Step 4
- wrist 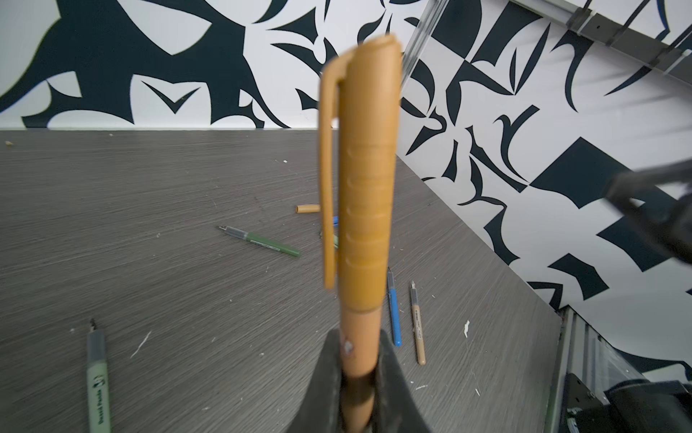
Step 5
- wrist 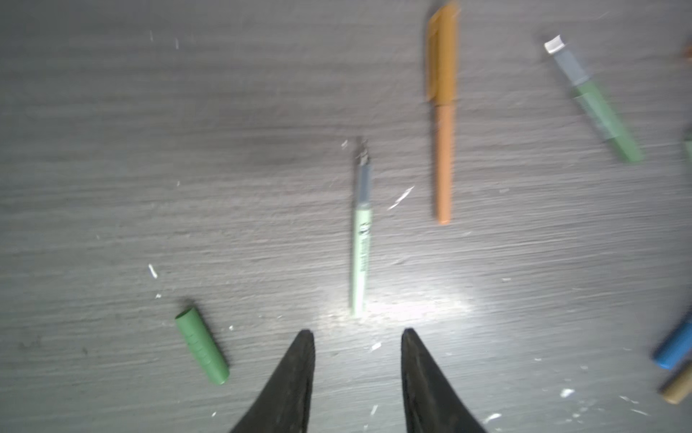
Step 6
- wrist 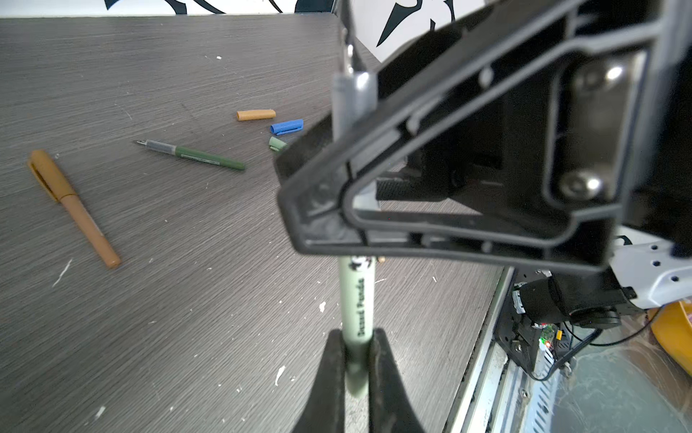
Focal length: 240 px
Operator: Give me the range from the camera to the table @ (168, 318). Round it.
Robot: 23 centimetres.
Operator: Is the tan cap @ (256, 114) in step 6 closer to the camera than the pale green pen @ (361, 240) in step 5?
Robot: No.
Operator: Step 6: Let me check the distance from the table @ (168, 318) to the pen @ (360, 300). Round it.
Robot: 25 centimetres.
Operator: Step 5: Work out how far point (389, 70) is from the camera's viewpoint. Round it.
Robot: 17 centimetres.
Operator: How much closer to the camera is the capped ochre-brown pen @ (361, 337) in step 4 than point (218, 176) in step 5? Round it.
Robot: 10 centimetres.
